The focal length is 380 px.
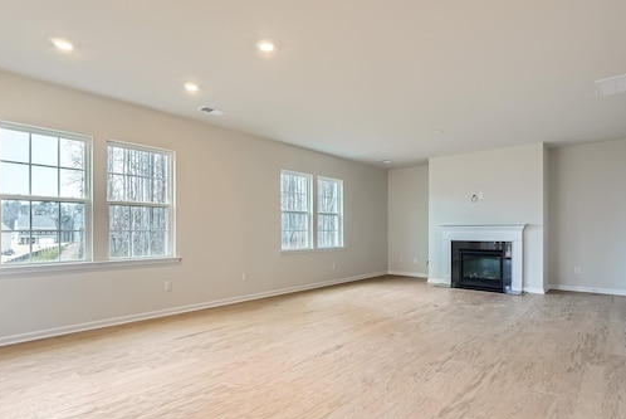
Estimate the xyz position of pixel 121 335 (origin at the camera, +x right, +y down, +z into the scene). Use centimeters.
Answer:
(-200, 131, 377)

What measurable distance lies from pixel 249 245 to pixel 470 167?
14.6ft

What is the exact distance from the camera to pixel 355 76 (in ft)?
12.3

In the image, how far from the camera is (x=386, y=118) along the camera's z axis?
17.0 ft

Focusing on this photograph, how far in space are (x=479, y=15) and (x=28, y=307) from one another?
4.65m

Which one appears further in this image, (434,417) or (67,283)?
(67,283)

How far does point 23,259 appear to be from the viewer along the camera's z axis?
3.58 meters

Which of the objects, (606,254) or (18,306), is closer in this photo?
(18,306)

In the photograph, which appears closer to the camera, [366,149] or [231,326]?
[231,326]

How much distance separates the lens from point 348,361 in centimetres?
311

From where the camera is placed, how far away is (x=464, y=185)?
7.38 m

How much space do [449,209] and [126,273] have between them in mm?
5883

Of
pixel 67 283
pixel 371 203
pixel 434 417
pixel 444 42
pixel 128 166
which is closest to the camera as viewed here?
pixel 434 417

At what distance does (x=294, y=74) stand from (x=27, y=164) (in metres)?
2.83

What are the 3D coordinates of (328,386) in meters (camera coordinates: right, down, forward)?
(0.11, 1.26, 2.62)

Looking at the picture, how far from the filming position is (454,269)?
7195 millimetres

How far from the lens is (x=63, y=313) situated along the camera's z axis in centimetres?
377

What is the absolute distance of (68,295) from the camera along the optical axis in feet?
12.5

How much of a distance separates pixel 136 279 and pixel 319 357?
8.27 feet

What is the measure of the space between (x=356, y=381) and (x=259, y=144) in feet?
13.8

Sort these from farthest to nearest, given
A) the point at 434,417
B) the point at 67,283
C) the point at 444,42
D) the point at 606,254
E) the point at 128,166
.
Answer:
the point at 606,254, the point at 128,166, the point at 67,283, the point at 444,42, the point at 434,417

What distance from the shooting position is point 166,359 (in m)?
3.11

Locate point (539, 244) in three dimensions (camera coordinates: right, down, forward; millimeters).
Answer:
(3768, 602, 6491)
